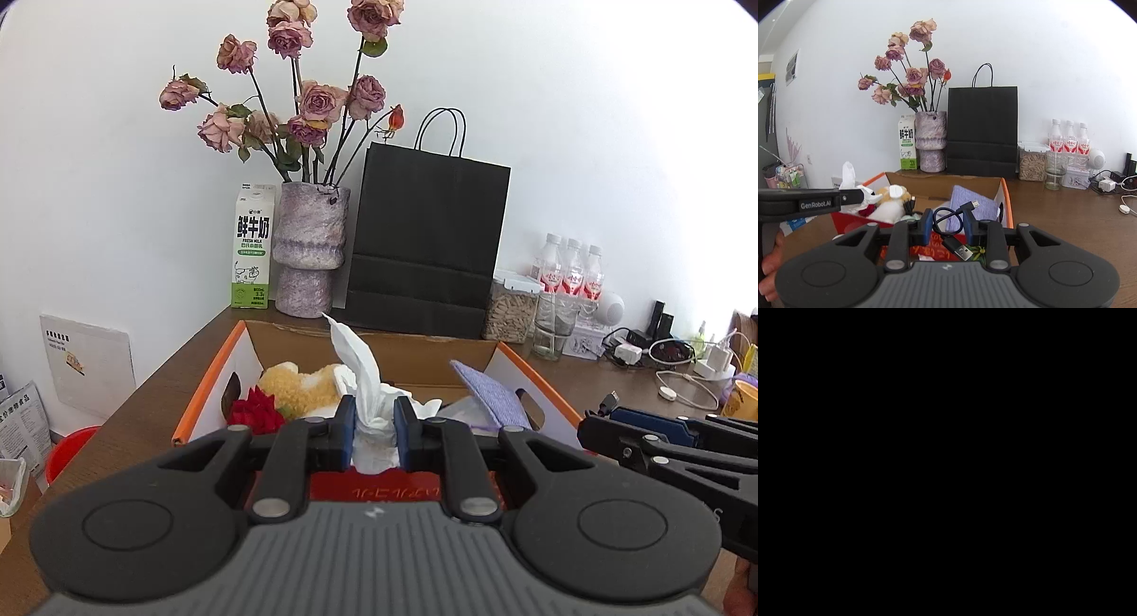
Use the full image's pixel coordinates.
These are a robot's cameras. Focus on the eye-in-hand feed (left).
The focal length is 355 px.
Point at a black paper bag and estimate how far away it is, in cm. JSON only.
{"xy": [427, 246], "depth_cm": 60.2}
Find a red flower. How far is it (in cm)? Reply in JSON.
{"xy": [254, 412], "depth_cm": 26.4}
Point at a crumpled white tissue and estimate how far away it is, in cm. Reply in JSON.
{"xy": [363, 370], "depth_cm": 15.0}
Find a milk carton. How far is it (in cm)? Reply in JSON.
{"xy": [253, 246], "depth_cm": 61.0}
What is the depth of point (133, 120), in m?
0.595
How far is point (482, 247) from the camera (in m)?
0.593
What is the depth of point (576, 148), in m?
0.633
